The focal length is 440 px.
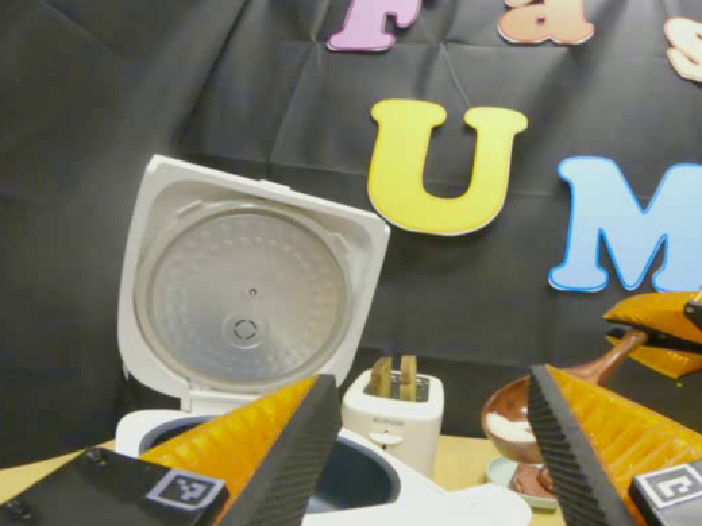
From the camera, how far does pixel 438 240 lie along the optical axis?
85.3 cm

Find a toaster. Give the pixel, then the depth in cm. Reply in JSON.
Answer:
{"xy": [396, 412], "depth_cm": 52.7}

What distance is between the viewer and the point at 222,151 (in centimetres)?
99.4

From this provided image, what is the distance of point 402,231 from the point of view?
0.87m

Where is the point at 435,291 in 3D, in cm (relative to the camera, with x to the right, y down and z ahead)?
(16.6, 6.8, 85.3)

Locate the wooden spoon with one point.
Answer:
(601, 364)

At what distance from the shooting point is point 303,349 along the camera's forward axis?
0.44 m

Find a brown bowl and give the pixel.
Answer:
(515, 426)

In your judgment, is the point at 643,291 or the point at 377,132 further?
the point at 377,132

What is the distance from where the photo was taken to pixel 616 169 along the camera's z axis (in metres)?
0.74

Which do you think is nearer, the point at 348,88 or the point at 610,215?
the point at 610,215

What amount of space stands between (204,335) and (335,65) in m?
0.85

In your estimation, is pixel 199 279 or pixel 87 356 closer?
pixel 199 279

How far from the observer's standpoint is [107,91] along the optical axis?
30.00 inches

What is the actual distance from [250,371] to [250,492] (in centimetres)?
34.0

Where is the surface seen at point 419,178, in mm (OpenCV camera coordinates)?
(139, -198, 869)

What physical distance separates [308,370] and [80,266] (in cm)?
64.0

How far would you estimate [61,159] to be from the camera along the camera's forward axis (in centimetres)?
70.4

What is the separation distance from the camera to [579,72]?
78.9 centimetres

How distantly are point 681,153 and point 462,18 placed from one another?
2.168 feet
